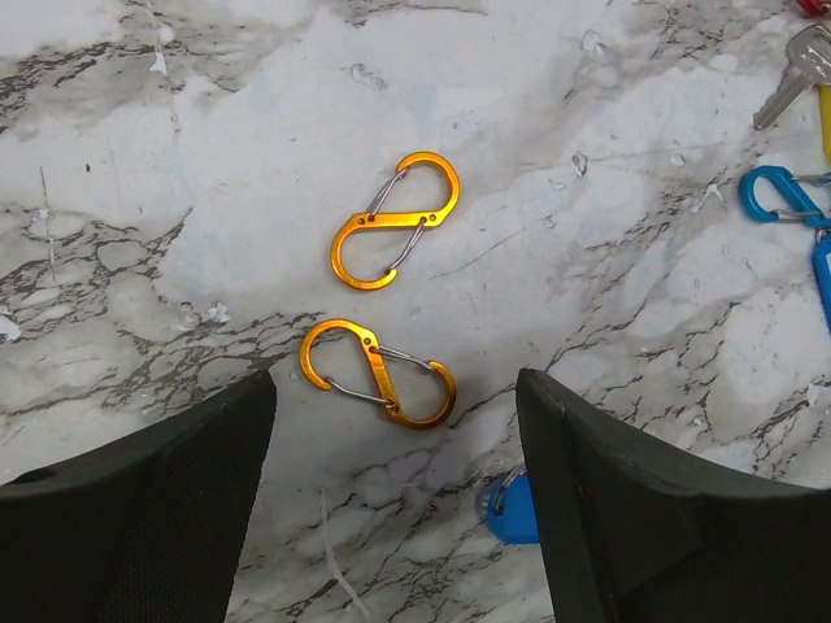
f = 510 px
How far away from the fingertips is the orange clip located at [373, 351]?
0.013 m
Is the gripper more to the left than the blue-tagged key located at [512, 519] is?
yes
distance camera the blue-tagged key located at [512, 519]
0.163 m
